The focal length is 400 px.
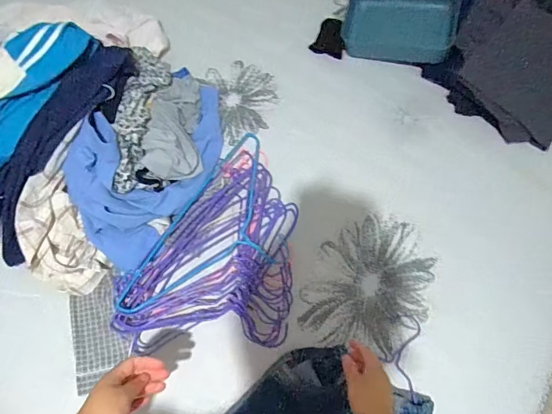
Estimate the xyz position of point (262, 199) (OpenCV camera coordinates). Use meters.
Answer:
(-0.028, -0.015, 0.830)

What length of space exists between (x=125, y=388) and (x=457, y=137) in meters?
0.874

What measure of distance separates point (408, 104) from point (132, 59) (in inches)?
25.03

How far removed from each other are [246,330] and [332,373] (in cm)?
17.1

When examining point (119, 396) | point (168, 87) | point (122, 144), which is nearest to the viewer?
point (119, 396)

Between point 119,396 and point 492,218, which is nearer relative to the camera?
point 119,396

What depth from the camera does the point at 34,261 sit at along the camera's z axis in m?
0.734

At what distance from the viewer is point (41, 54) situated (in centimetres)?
69.8

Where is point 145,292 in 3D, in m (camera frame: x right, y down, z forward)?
(-0.243, 0.160, 0.745)

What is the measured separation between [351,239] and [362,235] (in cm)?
2.4

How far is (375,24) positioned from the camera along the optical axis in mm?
946

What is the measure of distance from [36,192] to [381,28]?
0.822 metres

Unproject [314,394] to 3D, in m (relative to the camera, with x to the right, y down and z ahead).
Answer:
(0.068, 0.332, 0.703)

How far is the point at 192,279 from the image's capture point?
0.761m

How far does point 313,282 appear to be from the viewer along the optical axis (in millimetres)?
798

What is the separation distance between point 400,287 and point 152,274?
486 mm

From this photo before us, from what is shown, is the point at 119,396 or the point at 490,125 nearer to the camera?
the point at 119,396

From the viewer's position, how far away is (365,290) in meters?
0.796

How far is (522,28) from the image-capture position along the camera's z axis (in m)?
0.883

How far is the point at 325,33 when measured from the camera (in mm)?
959

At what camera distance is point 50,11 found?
2.935 feet

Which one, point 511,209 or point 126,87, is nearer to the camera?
point 126,87

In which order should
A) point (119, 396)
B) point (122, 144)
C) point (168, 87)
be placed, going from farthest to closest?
point (168, 87) > point (122, 144) > point (119, 396)
